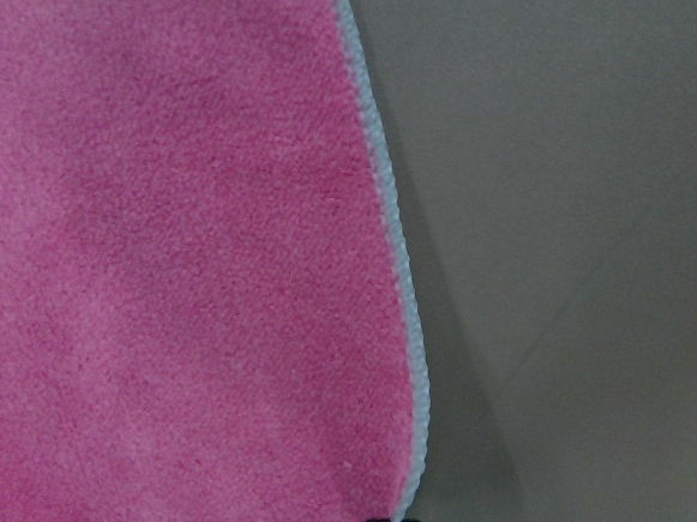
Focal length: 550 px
Could you check if point (x=46, y=133) is closer to the camera than 300 millimetres?
Answer:
Yes
Depth order question: does point (x=683, y=177) come after point (x=272, y=478) going away from the camera?
Answer:
No
Quick one: depth of point (x=283, y=36)?
Answer:
156 millimetres
Checking: how far is point (x=272, y=478) from point (x=221, y=27)?
Answer:
138 millimetres
Please report the distance between the lens and point (x=472, y=484).
Answer:
168 millimetres
How far into the scene is point (x=221, y=27), counting from the camera?
Answer:
159 millimetres
Please tell me the depth of point (x=286, y=240) as seen from the camera.
Answer:
165 millimetres
